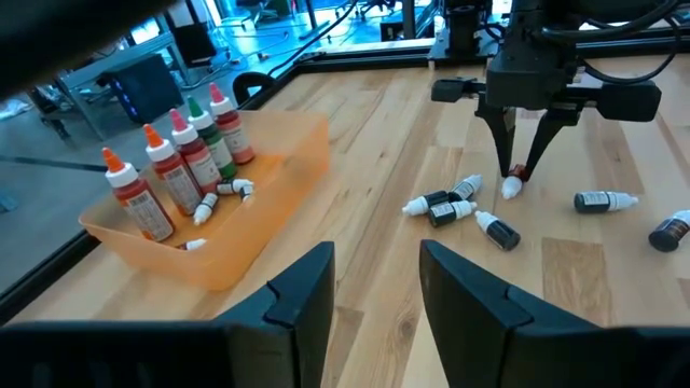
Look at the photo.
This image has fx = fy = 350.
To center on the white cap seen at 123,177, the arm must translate left.
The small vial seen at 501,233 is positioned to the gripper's right.
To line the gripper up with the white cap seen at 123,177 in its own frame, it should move 245mm left and 48mm down.
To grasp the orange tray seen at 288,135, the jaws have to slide left.
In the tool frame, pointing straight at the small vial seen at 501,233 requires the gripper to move down.
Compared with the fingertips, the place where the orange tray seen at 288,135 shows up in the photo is higher.
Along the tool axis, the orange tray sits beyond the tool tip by 398mm.
